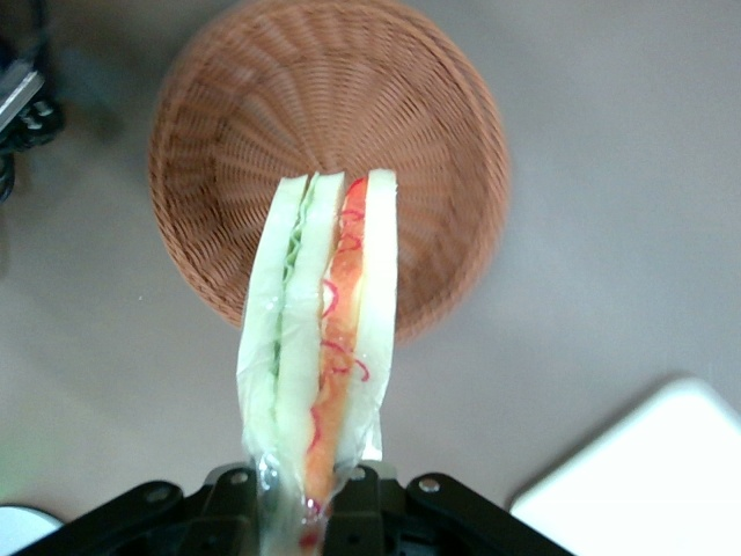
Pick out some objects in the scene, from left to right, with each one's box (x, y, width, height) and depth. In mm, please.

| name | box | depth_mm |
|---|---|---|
| brown wicker basket | [149, 0, 359, 341] | 384 |
| white rectangular object | [512, 379, 229, 177] | 510 |

